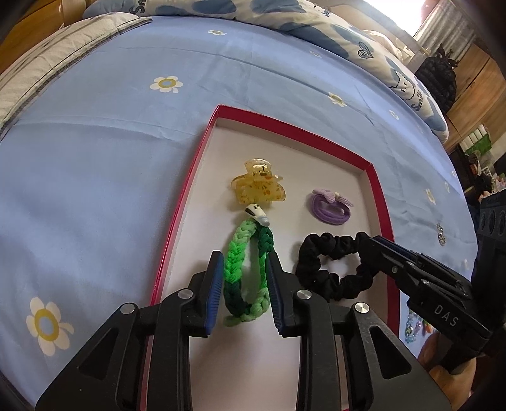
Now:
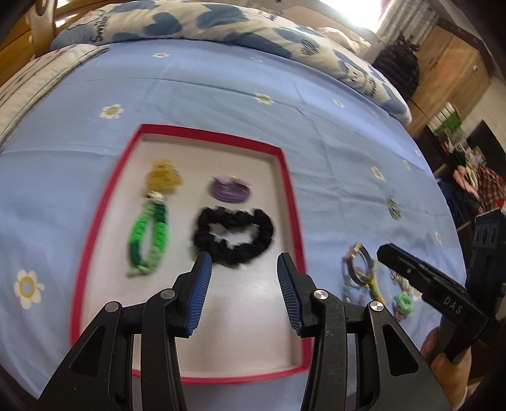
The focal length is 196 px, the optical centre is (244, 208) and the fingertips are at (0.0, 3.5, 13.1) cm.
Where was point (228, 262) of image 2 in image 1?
[334, 299]
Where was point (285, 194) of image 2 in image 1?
[379, 217]
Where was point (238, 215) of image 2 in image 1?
[346, 242]
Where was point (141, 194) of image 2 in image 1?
[227, 205]
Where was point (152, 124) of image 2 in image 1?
[231, 107]
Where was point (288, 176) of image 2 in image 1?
[383, 196]
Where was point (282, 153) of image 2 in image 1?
[374, 169]
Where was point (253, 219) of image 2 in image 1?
[357, 246]
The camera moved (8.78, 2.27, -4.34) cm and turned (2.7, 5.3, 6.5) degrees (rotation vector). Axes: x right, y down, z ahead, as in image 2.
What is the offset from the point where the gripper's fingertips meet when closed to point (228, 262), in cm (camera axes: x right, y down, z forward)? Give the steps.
Match in image 1: (334, 299)
Lens distortion: too large to triangulate
Estimated depth ≈ 19.0 cm
Right of the camera ≈ -1.6 cm
Down from the camera ≈ 5.5 cm
Offset = (right, down, depth) − fingertips = (-1.6, 5.5, 19.0) − (0.0, 3.5, 13.1) = (-1.6, 2.0, 5.9) cm
Between the fingers? no
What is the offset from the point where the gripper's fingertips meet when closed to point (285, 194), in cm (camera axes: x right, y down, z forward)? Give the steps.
Match in image 1: (379, 217)
Lens distortion: too large to triangulate
Estimated depth ≈ 24.9 cm
Right of the camera ≈ 5.4 cm
Down from the camera ≈ -1.8 cm
Offset = (right, down, depth) − fingertips = (5.4, -1.8, 24.9) − (0.0, 3.5, 13.1) = (5.4, -5.3, 11.8) cm
Between the fingers? no
